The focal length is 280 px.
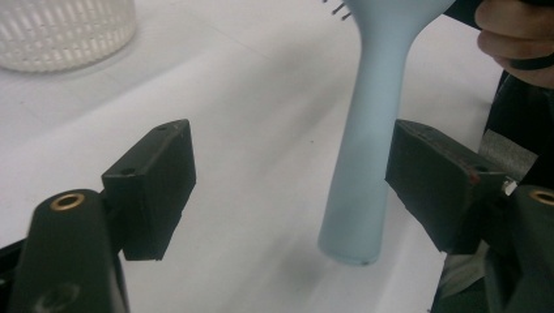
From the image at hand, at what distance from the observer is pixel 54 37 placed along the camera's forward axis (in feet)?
0.669

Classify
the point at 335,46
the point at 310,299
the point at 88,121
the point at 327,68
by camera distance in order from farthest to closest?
the point at 335,46
the point at 327,68
the point at 88,121
the point at 310,299

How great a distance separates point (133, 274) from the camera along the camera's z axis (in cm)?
15.2

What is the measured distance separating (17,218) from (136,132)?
83 millimetres

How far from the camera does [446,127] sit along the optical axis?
0.275m

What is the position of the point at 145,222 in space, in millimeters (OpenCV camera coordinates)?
(-35, 17, 75)

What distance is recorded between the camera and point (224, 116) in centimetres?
23.1

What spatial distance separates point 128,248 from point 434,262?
187 mm

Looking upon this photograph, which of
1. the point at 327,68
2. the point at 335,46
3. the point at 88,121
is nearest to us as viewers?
the point at 88,121

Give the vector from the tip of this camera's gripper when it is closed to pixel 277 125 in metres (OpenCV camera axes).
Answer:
(-0.004, -0.021, 0.127)

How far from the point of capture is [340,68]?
299 millimetres

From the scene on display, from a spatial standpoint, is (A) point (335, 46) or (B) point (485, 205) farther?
(A) point (335, 46)

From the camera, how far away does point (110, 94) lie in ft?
0.735

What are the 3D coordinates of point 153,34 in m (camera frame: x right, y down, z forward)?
(-0.122, -0.121, 0.279)

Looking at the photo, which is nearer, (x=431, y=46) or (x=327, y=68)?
(x=327, y=68)

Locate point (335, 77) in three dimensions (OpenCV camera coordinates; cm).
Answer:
(5.9, -8.0, 28.7)

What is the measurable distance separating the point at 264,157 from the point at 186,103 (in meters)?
0.081

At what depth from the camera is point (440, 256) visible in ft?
0.624

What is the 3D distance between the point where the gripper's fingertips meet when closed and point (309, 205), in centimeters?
9.7

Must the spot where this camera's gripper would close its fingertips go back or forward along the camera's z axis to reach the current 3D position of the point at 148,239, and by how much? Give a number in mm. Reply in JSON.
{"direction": "back", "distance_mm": 31}

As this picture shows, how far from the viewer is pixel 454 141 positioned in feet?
0.286

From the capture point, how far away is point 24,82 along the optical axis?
0.216 m

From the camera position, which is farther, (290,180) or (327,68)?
(327,68)

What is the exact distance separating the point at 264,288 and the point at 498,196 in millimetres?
126

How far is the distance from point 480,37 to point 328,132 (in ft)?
0.398

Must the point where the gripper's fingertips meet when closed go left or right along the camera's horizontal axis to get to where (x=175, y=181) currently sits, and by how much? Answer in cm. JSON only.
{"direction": "left", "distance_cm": 3.8}

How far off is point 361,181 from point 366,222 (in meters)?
0.019
